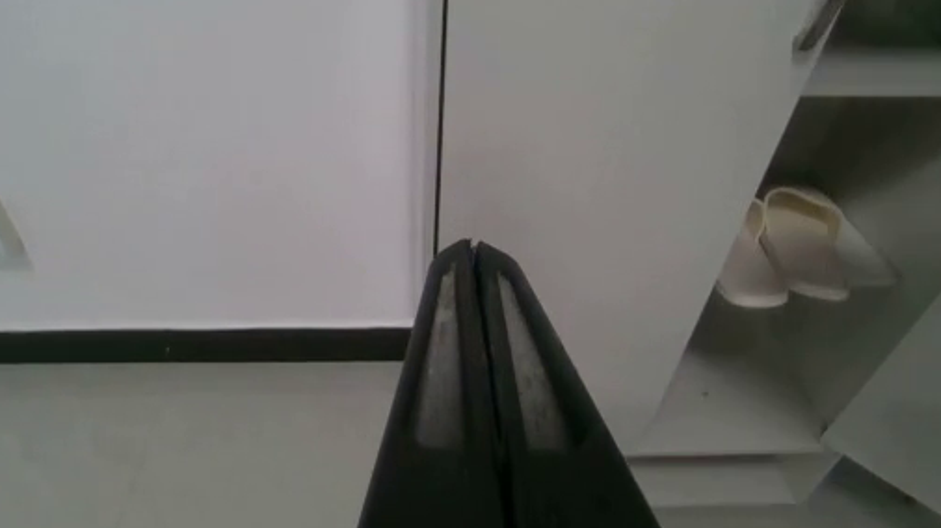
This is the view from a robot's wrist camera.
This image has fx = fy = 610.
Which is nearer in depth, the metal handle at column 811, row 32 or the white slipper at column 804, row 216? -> metal handle
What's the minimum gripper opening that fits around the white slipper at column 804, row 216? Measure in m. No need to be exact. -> 0.09
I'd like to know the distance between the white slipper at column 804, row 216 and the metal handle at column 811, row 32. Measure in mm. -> 391
